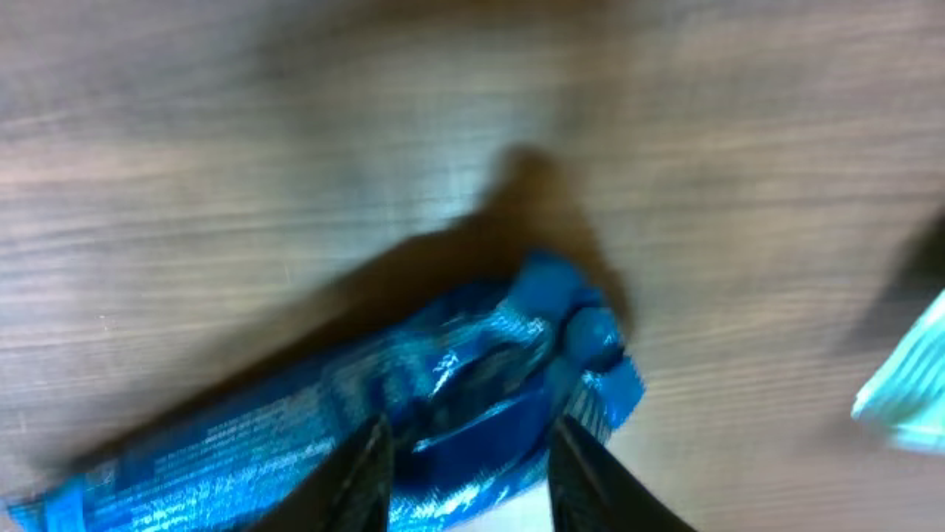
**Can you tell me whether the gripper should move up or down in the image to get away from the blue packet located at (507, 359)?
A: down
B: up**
A

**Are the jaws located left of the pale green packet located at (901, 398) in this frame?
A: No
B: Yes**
B

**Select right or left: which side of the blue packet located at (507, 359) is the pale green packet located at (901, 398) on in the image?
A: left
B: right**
B

